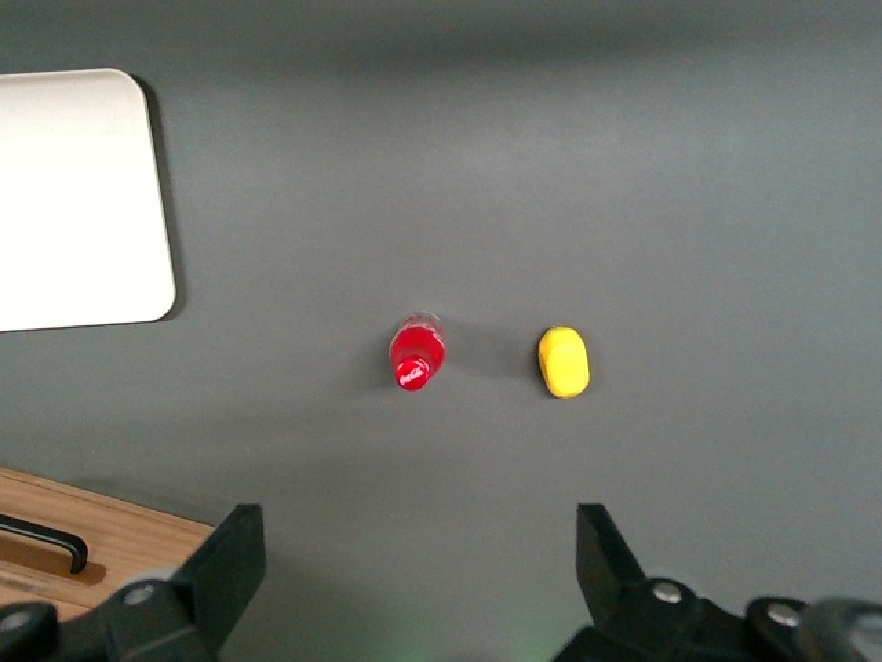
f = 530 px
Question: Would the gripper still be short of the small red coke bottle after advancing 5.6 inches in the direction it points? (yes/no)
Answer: yes

